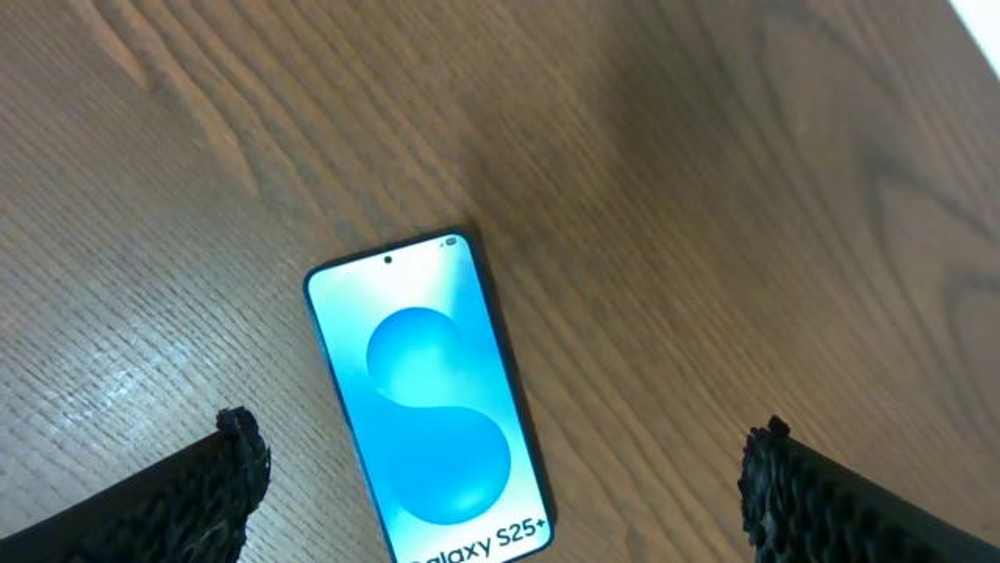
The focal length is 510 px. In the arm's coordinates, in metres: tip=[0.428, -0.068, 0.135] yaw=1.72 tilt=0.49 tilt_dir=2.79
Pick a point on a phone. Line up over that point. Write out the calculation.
Phone: pixel (411, 335)
Going straight down, the gripper lands at: (426, 349)
Offset right in the picture ≈ -0.006 m
Offset up in the picture ≈ 0.006 m
Picture right, in the arm's axes = (cos(yaw), sin(yaw)) = (cos(1.72), sin(1.72)) = (-0.149, 0.989)
Picture up, in the arm's axes = (-sin(yaw), cos(yaw)) = (-0.989, -0.149)
Move = offset right · picture right + offset up · picture up = -0.006 · (-0.149, 0.989) + 0.006 · (-0.989, -0.149) = (-0.005, -0.007) m
Target = tip + move = (0.428, -0.068) + (-0.005, -0.007) = (0.423, -0.075) m
Distance to move = √((-0.005)² + (-0.007)²) = 0.009 m
Lined up before the move (within 0.02 m)? 0.009 < 0.02, so yes
